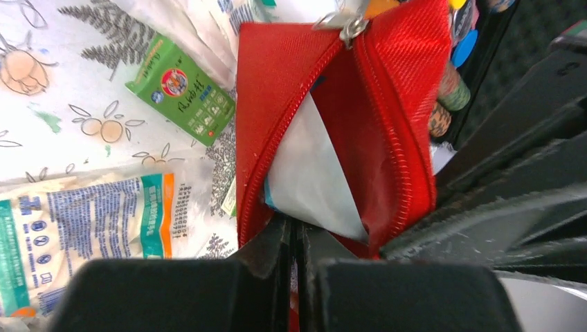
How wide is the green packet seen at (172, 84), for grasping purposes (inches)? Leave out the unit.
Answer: 1.3
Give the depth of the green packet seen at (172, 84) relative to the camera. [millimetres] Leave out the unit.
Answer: 163
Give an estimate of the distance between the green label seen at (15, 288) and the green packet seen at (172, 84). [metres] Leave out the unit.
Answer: 0.130
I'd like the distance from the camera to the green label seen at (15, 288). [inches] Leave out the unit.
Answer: 5.9
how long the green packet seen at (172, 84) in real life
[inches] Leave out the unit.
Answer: 2.3
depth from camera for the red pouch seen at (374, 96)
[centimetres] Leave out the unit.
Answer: 8.5
